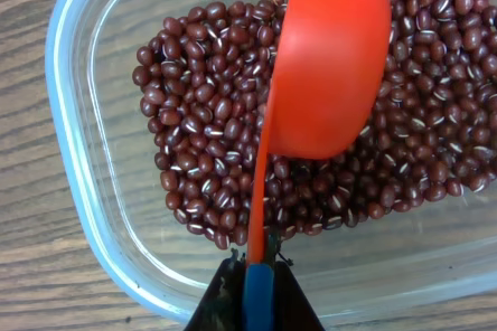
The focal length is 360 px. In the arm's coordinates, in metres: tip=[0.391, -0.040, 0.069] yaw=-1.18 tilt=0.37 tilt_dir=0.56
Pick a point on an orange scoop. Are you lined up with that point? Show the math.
Orange scoop: at (337, 20)
Spot straight below the gripper: (272, 231)
Offset right in the picture ≈ 0.020 m
Offset up in the picture ≈ 0.069 m
Picture right, in the arm's axes = (cos(yaw), sin(yaw)) = (cos(-1.18), sin(-1.18)) = (0.381, -0.925)
Picture up, in the arm's axes = (-sin(yaw), cos(yaw)) = (0.925, 0.381)
Move = offset right * picture right + offset up * picture up = 0.020 * (0.381, -0.925) + 0.069 * (0.925, 0.381) = (0.071, 0.008) m
Target = tip + move = (0.391, -0.040) + (0.071, 0.008) = (0.462, -0.032) m
Length of the move = sqrt(0.071^2 + 0.008^2) = 0.071 m
Lined up (within 0.02 m)? 0.071 >= 0.02, so no
